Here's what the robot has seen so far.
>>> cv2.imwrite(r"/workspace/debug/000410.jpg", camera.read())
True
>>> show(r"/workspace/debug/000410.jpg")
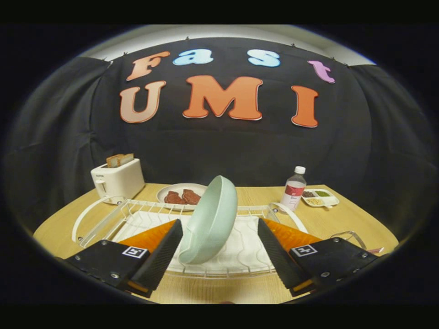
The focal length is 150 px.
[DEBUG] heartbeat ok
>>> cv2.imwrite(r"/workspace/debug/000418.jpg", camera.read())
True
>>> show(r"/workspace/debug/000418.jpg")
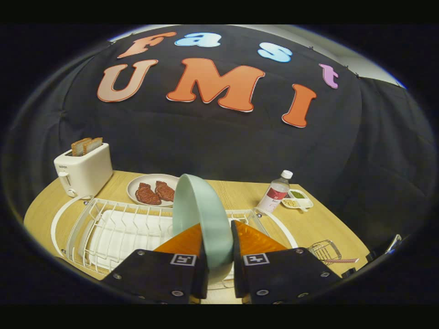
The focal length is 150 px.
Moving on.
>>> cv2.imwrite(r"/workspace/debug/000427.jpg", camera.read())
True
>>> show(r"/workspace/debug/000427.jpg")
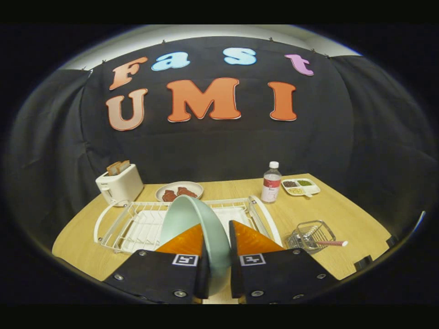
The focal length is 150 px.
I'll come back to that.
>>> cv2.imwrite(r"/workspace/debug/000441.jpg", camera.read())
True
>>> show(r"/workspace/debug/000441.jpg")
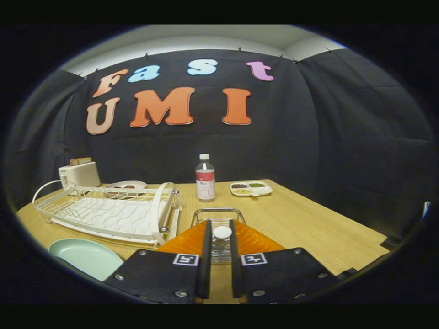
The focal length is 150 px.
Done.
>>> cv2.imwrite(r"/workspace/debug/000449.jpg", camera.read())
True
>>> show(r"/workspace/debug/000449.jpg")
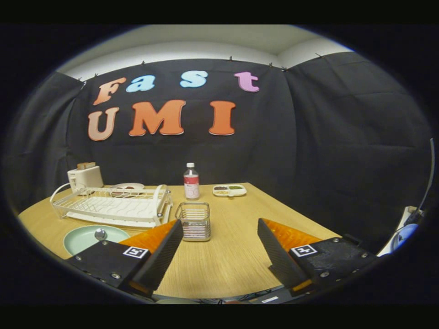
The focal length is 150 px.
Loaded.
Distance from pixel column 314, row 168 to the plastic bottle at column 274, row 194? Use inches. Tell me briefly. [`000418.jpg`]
About 20.4 inches, straight-line.
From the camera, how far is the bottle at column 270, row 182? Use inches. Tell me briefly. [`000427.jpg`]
The camera is 18.3 inches from the bottle at column 270, row 182.
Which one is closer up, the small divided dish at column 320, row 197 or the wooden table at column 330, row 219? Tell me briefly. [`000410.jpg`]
Going with the wooden table.
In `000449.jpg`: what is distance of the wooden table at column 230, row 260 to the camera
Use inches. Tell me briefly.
The camera is 8.8 inches from the wooden table at column 230, row 260.
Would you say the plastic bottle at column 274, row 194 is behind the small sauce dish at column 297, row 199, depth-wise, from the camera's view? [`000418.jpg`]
No.
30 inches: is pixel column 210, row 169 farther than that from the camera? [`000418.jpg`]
No.
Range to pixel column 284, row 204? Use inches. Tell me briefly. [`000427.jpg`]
It's 19.5 inches away.
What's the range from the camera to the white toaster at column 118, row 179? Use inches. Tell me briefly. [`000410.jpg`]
15.4 inches, roughly.
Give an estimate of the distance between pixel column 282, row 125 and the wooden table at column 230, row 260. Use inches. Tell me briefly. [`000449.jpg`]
Around 35.5 inches.
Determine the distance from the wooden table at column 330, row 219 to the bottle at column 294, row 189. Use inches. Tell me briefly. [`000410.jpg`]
approx 7.6 inches
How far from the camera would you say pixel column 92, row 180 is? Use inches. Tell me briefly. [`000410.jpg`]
Looks like 25.0 inches.
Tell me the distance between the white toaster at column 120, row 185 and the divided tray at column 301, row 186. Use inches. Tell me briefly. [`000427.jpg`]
They're about 28.8 inches apart.
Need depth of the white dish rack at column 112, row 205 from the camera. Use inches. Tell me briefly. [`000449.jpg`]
It's 17.1 inches away.
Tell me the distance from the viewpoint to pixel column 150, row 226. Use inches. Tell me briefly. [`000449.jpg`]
Looks like 12.7 inches.
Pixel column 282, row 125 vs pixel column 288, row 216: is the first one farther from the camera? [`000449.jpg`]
Yes.
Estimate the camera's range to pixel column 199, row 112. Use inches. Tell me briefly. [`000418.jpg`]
I'd estimate 21.0 inches.
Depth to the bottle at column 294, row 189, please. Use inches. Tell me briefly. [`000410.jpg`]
Roughly 14.7 inches from the viewpoint.
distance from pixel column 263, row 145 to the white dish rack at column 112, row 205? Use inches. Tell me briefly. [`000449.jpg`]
About 34.5 inches.
